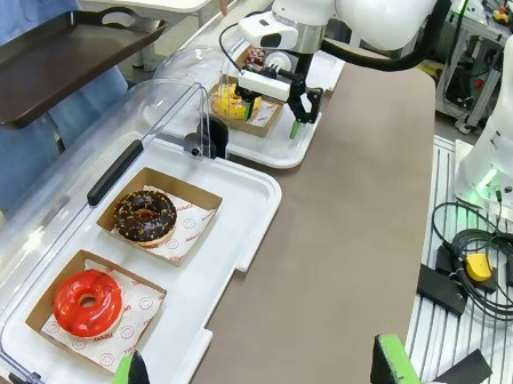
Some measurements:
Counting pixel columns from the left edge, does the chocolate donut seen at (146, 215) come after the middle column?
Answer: no
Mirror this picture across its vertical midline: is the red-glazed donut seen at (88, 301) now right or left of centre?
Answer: right
